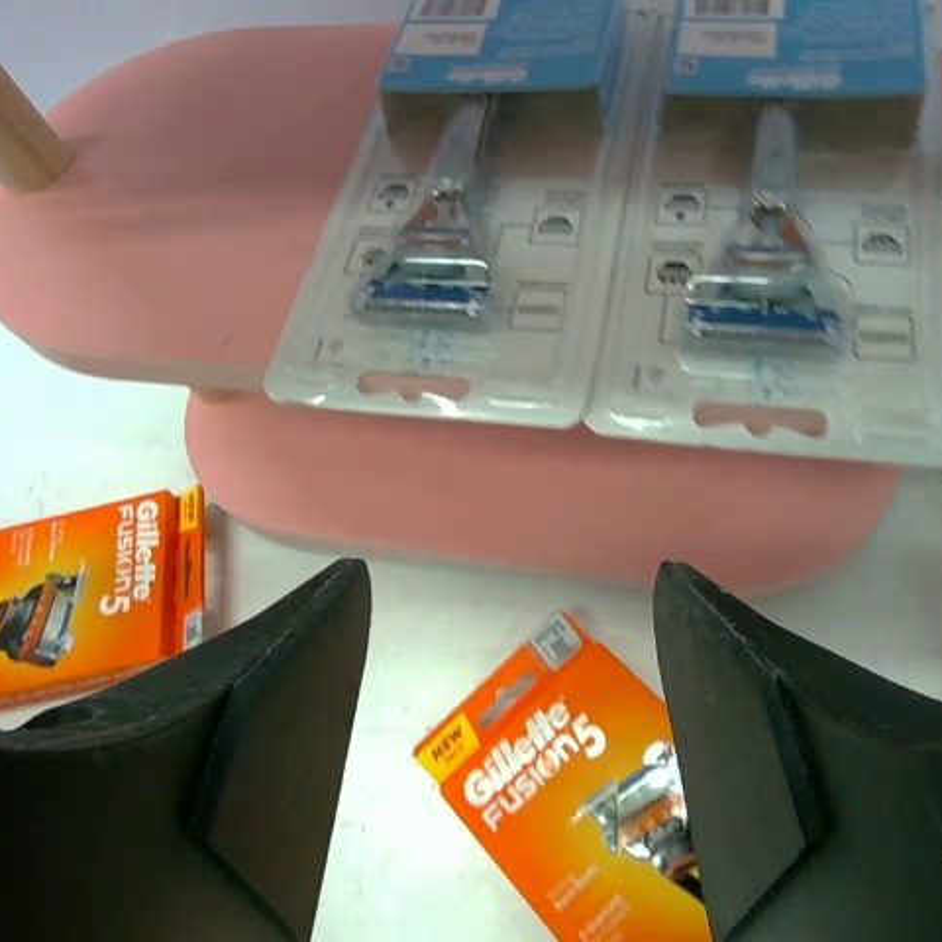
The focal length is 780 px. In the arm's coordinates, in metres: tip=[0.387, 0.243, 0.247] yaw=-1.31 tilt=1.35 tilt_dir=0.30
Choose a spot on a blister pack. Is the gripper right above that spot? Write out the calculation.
Blister pack: at (784, 322)
Spot straight below the gripper: (591, 738)
Error right in the picture ≈ 0.072 m
Error up in the picture ≈ 0.085 m
Picture right, in the arm's axes = (cos(yaw), sin(yaw)) = (cos(-1.31), sin(-1.31)) = (0.258, -0.966)
Picture up, in the arm's axes = (-sin(yaw), cos(yaw)) = (0.966, 0.258)
Move = error right * picture right + error up * picture up = 0.072 * (0.258, -0.966) + 0.085 * (0.966, 0.258) = (0.101, -0.048) m
New position = tip + move = (0.387, 0.243) + (0.101, -0.048) = (0.488, 0.195) m
Distance to move = sqrt(0.101^2 + (-0.048)^2) = 0.112 m
Lined up (within 0.02 m)? 0.112 >= 0.02, so no
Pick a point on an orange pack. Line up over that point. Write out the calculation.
Orange pack: at (552, 760)
Spot straight below the gripper: (591, 738)
Error right in the picture ≈ -0.018 m
Error up in the picture ≈ -0.009 m
Picture right, in the arm's axes = (cos(yaw), sin(yaw)) = (cos(-1.31), sin(-1.31)) = (0.258, -0.966)
Picture up, in the arm's axes = (-sin(yaw), cos(yaw)) = (0.966, 0.258)
Move = error right * picture right + error up * picture up = -0.018 * (0.258, -0.966) + (-0.009) * (0.966, 0.258) = (-0.013, 0.015) m
New position = tip + move = (0.387, 0.243) + (-0.013, 0.015) = (0.374, 0.258) m
Distance to move = sqrt((-0.013)^2 + 0.015^2) = 0.01985 m
Lined up before the move (within 0.02 m)? 0.01985 < 0.02, so yes
